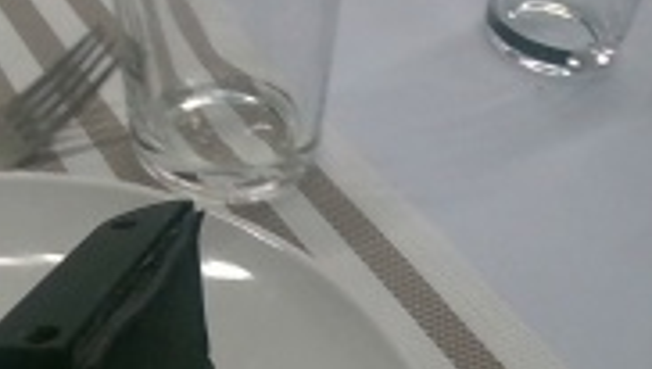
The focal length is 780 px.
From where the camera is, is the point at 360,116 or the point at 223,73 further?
the point at 360,116

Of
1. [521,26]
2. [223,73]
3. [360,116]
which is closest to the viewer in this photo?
[223,73]

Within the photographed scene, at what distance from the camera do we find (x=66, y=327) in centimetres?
7.4

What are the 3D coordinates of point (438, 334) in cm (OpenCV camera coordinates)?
(3.0, 4.0, 20.2)

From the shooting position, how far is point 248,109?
0.21 meters

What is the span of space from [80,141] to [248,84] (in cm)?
7.0

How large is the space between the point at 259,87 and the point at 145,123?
0.04 meters

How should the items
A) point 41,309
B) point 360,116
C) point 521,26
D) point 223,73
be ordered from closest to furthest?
point 41,309, point 223,73, point 360,116, point 521,26

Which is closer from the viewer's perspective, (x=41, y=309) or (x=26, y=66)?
(x=41, y=309)

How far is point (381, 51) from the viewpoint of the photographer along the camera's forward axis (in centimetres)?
30.4

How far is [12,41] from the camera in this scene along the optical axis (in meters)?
0.28

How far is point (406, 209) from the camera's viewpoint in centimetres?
23.8

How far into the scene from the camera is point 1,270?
0.20 metres

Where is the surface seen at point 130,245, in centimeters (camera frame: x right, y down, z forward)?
(-2.2, 0.7, 9.1)

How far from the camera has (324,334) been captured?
0.19 metres

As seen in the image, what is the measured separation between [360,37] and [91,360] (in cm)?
25.0

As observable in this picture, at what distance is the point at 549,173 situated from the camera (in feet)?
0.85

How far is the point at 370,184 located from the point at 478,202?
35mm

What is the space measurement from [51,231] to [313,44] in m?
0.08

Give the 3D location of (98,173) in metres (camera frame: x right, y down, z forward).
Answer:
(-0.066, -0.003, 0.239)

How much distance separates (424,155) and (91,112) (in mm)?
107

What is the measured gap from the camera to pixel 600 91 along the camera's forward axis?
11.79 inches
